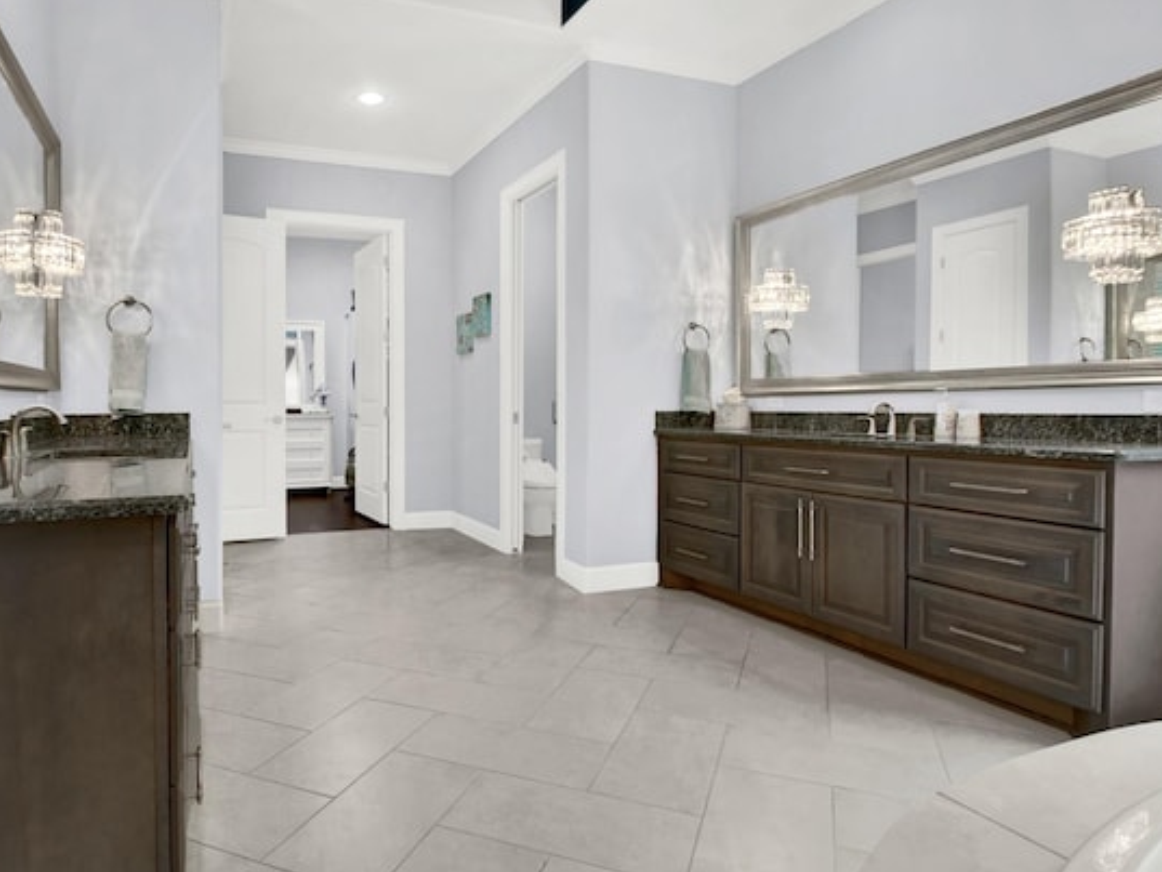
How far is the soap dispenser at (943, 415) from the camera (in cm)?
298.8
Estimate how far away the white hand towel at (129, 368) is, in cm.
311.9
